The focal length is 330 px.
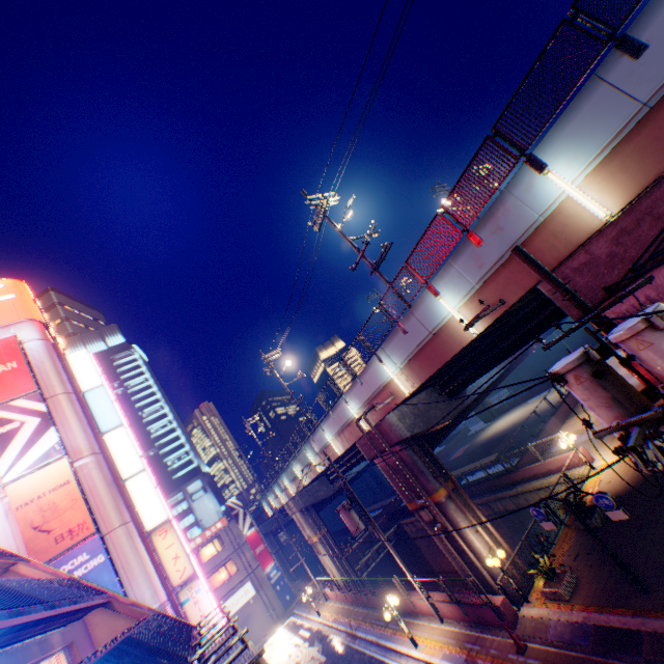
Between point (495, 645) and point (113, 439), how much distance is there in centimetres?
2299

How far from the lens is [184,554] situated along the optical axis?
63.8 ft

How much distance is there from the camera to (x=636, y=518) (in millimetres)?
13211

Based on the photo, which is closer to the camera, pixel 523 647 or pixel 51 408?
pixel 523 647

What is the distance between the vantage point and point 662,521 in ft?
40.1

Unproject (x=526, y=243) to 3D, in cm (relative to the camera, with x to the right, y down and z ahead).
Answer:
(561, -256, 957)

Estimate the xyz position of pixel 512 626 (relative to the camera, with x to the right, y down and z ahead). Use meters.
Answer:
(7.01, 11.46, 12.94)

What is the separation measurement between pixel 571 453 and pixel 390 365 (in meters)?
12.5

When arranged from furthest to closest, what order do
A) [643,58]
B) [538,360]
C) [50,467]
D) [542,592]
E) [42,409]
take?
[538,360] > [42,409] > [50,467] > [542,592] > [643,58]

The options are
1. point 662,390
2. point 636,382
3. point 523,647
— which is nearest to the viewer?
point 662,390

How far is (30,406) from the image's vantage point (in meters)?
19.1

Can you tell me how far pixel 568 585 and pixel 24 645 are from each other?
17063 millimetres

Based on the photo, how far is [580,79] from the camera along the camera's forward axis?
24.1 feet

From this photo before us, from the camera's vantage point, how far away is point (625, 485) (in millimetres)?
15438

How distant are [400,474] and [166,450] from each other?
6551 cm

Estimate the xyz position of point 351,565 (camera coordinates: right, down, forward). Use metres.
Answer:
(1.90, 23.21, 32.94)

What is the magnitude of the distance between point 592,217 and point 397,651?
21587 mm

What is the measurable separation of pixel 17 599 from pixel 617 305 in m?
15.3

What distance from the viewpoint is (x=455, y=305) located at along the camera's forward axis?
474 inches

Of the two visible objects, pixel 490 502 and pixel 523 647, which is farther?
pixel 490 502

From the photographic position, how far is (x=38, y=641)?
359 inches

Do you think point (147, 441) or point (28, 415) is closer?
point (28, 415)

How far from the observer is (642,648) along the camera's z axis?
9.12 metres
